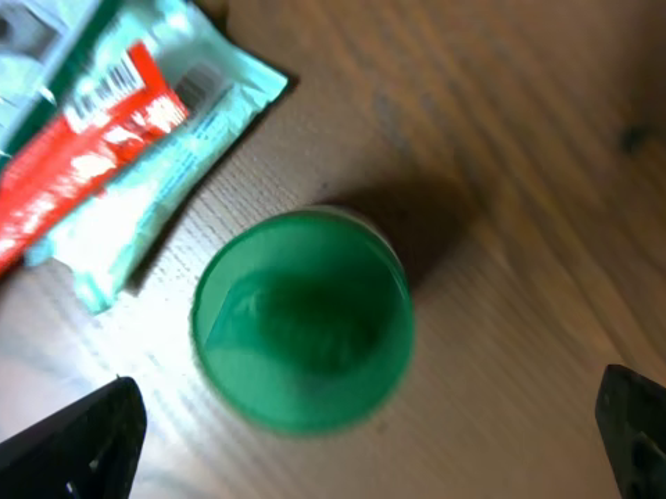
I want the one farther from the camera, point (404, 43) or point (52, 441). Tell me briefly.
=> Between point (404, 43) and point (52, 441), the greater distance from the camera belongs to point (404, 43).
I want the one farther from the camera, point (504, 270) or point (310, 290). Tell me briefly.
=> Between point (504, 270) and point (310, 290), the greater distance from the camera belongs to point (504, 270).
I want the one farther from the camera, point (323, 420) or point (412, 435). Tell me briefly.
=> Between point (323, 420) and point (412, 435), the greater distance from the camera belongs to point (412, 435).
Depth estimate for point (235, 426), please. In metres, please. Round it. Tell me briefly.
=> From the lens, point (235, 426) is about 0.23 m away.
Checking: how far is point (235, 426) from point (504, 270) (metres)? Round it. Tell me briefly.
=> The 3D distance between point (235, 426) and point (504, 270) comes to 0.15 m.
distance point (412, 435) and point (52, 441)
In metres, please. Round it. Tell me briefly.
=> As the crow flies, point (412, 435) to point (52, 441) is 0.18 m.
